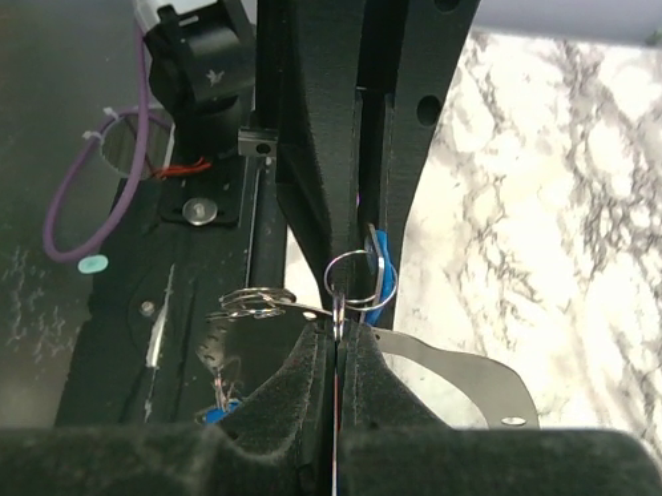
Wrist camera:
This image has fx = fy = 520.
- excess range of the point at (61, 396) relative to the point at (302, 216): 19 centimetres
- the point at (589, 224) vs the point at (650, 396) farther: the point at (589, 224)
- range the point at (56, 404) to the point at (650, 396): 47 centimetres
